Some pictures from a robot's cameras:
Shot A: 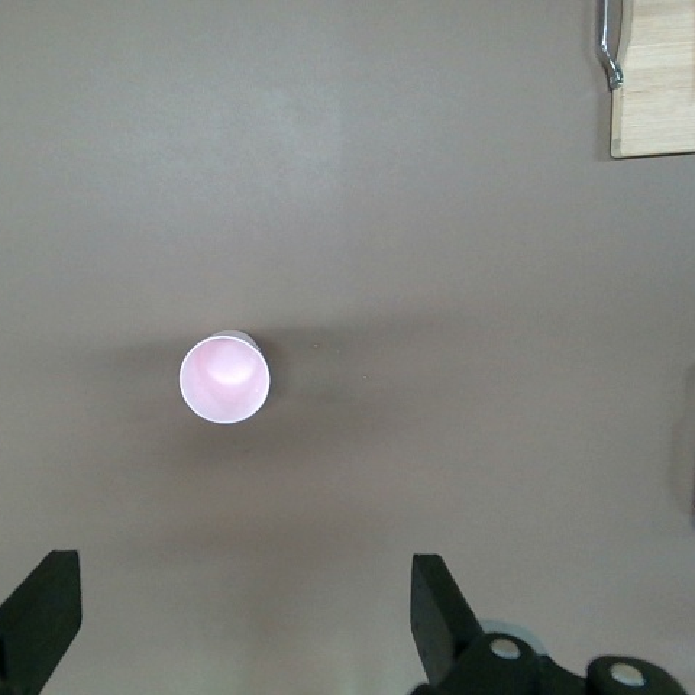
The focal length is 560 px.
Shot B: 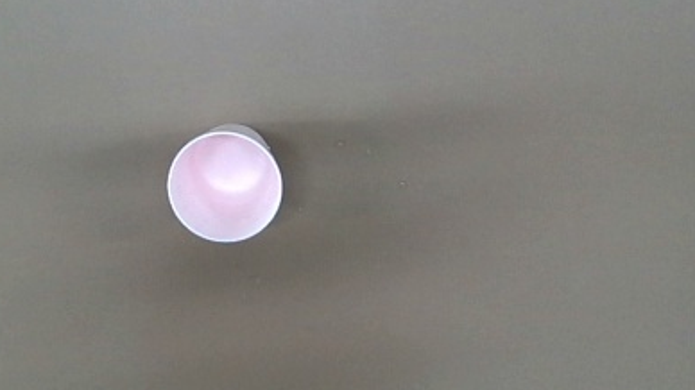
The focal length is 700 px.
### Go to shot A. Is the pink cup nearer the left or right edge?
left

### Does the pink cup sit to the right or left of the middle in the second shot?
left

